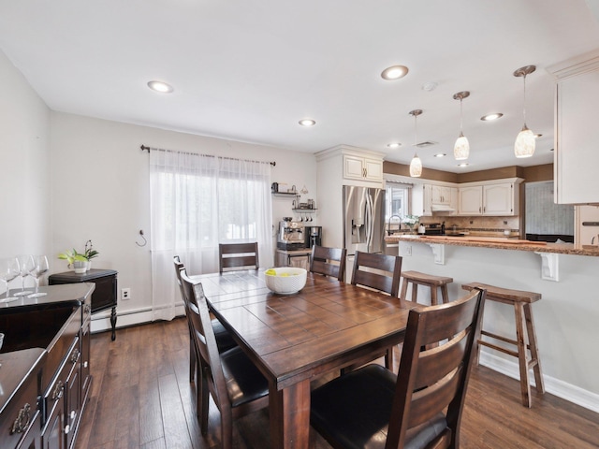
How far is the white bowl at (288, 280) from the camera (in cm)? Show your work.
Edge pixels: (264, 279), (306, 279)
Physical size ~ 27.5 cm
Apparent size = 306 - 264 = 42 px
Focal length ~ 260 px
Distance from the camera = focal length * physical size / apparent size = 260 * 27.5 / 42 = 170.2 cm
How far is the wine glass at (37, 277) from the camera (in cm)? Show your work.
Edge pixels: (41, 255), (36, 297)
Physical size ~ 26.4 cm
Apparent size = sqrt((41 - 36)**2 + (297 - 255)**2) = 42 px
Distance from the camera = focal length * physical size / apparent size = 260 * 26.4 / 42 = 163.4 cm
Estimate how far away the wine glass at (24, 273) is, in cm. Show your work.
Edge pixels: (24, 254), (27, 294)
Physical size ~ 23.6 cm
Apparent size = sqrt((27 - 24)**2 + (294 - 254)**2) = 40 px
Distance from the camera = focal length * physical size / apparent size = 260 * 23.6 / 40 = 153.4 cm
